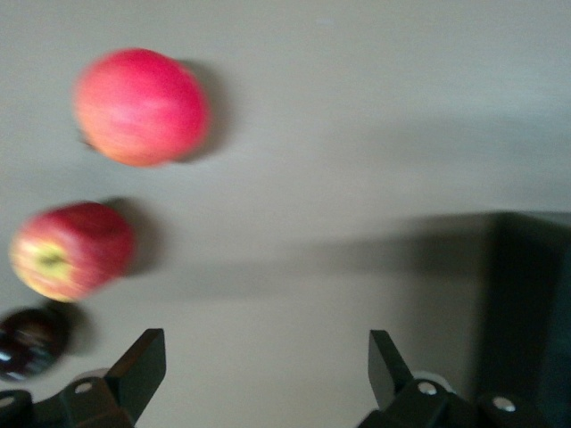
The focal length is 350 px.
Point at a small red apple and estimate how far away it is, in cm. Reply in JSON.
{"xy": [74, 247], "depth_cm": 22.9}
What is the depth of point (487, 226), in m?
0.250
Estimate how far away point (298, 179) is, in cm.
26.1
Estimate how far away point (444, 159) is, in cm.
24.5
